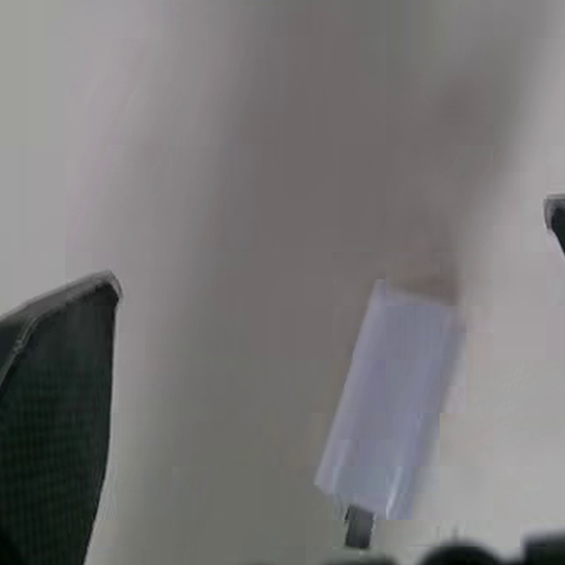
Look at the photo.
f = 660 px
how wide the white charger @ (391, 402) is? 2.3 cm.
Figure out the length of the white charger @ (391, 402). 6.2 cm.
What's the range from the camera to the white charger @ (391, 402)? 14.9 cm.
